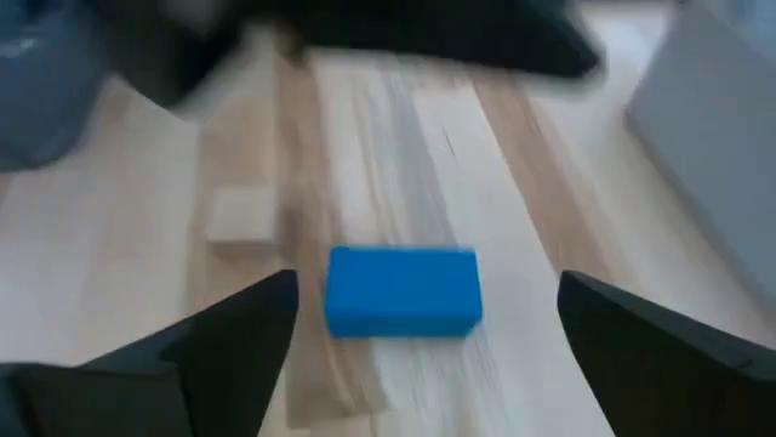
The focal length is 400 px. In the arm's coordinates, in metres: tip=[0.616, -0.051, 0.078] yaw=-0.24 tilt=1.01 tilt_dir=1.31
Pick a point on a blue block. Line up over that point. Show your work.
Blue block: pixel (403, 291)
Where the gripper would land: (411, 367)
Gap right in the image ≈ -0.005 m
Gap up in the image ≈ 0.018 m
Image right, in the arm's axes = (cos(yaw), sin(yaw)) = (cos(-0.24), sin(-0.24)) = (0.971, -0.238)
Image up, in the arm's axes = (-sin(yaw), cos(yaw)) = (0.238, 0.971)
Move = gap right · image right + gap up · image up = -0.005 · (0.971, -0.238) + 0.018 · (0.238, 0.971) = (-0.001, 0.019) m
Target = tip + move = (0.616, -0.051) + (-0.001, 0.019) = (0.615, -0.032) m
Length of the move = √((-0.001)² + 0.019²) = 0.019 m
Already lined up (within 0.02 m)? 0.019 < 0.02, so yes
